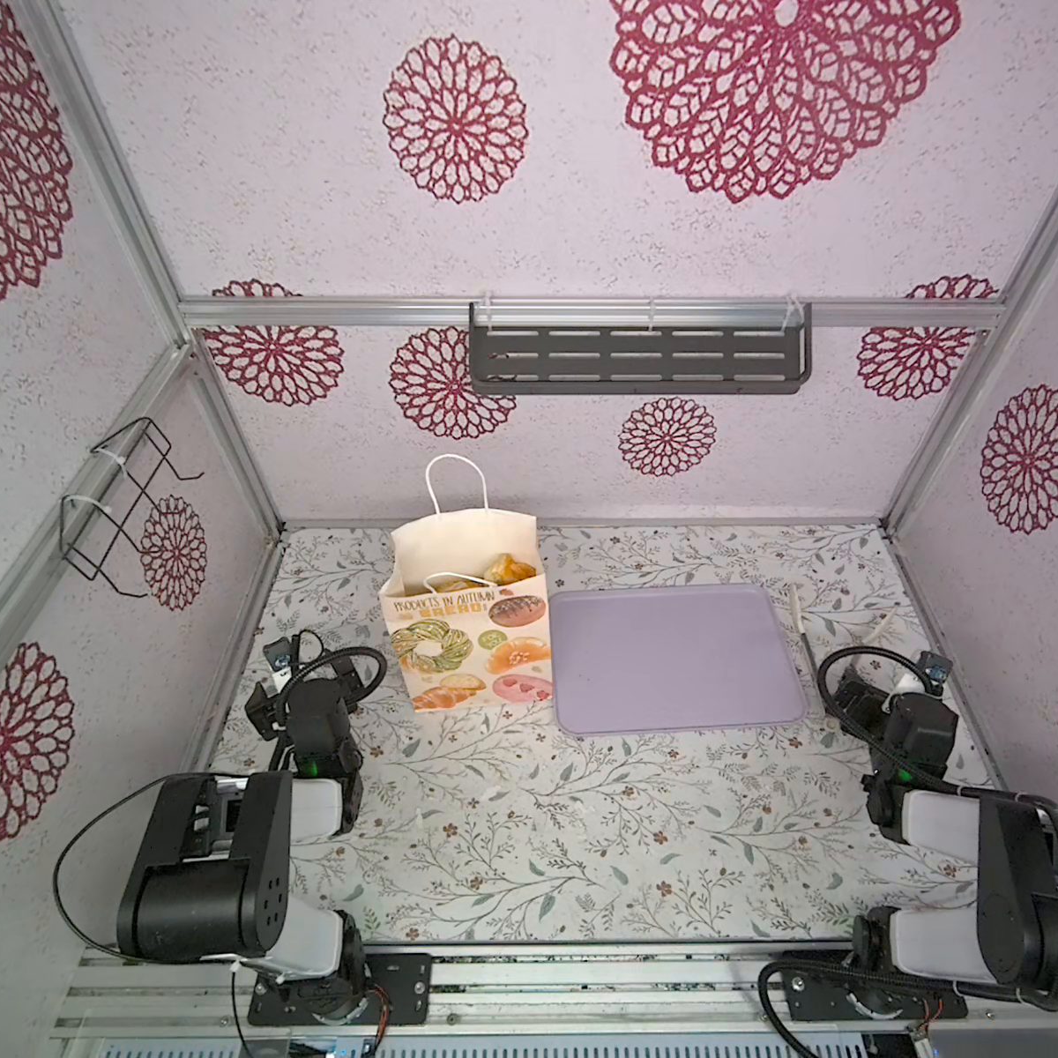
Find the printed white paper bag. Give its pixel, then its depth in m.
(467, 610), 0.830 m
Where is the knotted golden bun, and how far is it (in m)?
(504, 570), 0.900 m
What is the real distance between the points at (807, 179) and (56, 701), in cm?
109.9
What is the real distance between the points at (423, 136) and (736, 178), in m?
0.391
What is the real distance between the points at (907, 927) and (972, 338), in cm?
85.1
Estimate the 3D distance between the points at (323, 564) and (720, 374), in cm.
74.6
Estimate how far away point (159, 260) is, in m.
0.877
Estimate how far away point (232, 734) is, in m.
0.971
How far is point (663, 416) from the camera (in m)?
1.119
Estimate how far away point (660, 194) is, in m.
0.842
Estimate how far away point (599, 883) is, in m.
0.833
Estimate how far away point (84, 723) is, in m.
0.788
